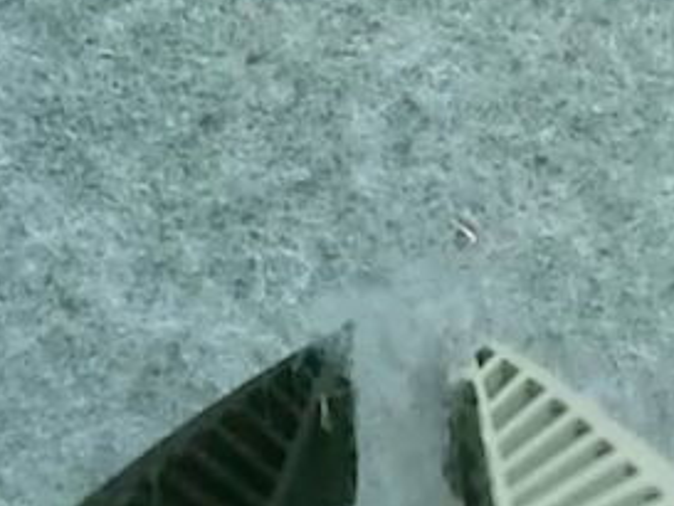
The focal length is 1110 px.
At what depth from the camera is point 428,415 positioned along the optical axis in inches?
5.97

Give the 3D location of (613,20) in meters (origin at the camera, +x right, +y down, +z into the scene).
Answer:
(0.037, -0.031, 0.148)

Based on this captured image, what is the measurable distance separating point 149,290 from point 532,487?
6.8 centimetres

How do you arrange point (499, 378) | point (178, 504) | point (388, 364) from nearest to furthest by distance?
point (178, 504)
point (499, 378)
point (388, 364)

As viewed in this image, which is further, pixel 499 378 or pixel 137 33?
pixel 137 33

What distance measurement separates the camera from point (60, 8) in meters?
0.159

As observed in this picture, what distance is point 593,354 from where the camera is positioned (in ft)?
0.490

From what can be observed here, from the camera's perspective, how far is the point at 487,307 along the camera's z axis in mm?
151

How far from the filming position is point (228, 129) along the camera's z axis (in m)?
0.155

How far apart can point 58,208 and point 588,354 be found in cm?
7.6

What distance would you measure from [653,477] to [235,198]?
7.2 cm

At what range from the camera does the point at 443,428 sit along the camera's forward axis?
15.1 cm

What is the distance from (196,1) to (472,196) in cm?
4.7

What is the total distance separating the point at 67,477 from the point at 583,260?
0.255ft

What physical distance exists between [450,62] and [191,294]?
48 millimetres

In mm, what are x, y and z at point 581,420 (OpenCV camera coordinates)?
(26, 18, 119)

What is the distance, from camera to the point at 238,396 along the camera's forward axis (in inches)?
4.94

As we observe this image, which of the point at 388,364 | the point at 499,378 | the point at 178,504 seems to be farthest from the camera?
the point at 388,364

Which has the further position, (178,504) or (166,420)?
(166,420)

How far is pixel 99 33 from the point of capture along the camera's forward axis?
0.518 ft

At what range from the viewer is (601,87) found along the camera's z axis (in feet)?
0.487

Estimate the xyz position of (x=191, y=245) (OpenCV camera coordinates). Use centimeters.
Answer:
(-2.0, -0.1, 15.6)
